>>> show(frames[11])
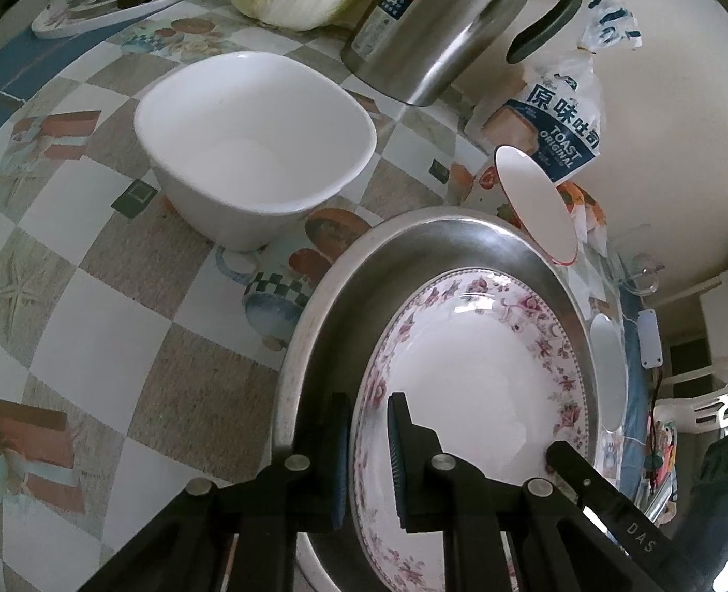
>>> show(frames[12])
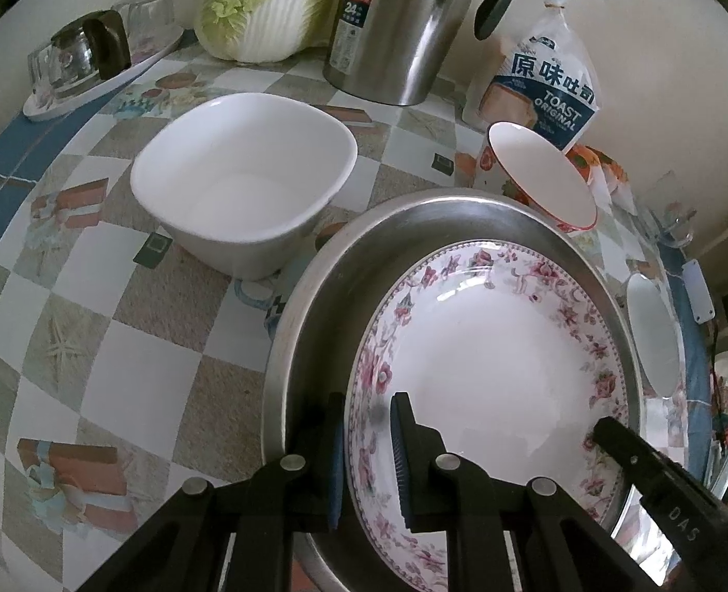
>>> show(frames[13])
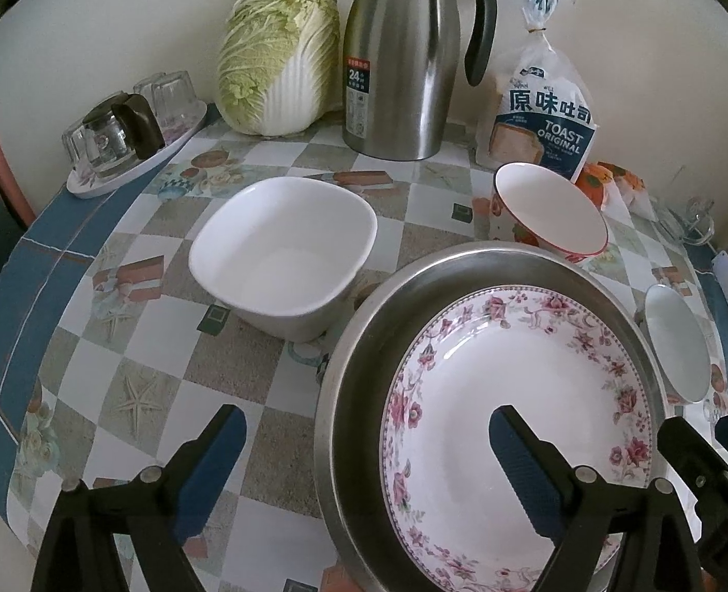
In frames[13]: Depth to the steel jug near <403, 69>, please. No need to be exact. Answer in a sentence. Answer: In camera coordinates, the steel jug near <403, 69> has a depth of 260 millimetres.
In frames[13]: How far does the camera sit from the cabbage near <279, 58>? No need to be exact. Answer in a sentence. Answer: The range from the camera to the cabbage near <279, 58> is 256 millimetres.
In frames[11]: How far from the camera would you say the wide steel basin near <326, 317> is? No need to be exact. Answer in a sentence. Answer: The camera is separated from the wide steel basin near <326, 317> by 109 millimetres.
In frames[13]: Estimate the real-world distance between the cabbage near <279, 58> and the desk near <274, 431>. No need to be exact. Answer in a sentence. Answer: In the real scene, the cabbage near <279, 58> and the desk near <274, 431> are separated by 344 millimetres, point to point.
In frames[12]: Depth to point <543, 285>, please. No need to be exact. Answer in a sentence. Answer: In camera coordinates, point <543, 285> has a depth of 165 millimetres.
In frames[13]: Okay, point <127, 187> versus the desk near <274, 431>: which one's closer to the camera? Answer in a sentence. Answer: Checking point <127, 187> against the desk near <274, 431>, the one with less depth is the desk near <274, 431>.
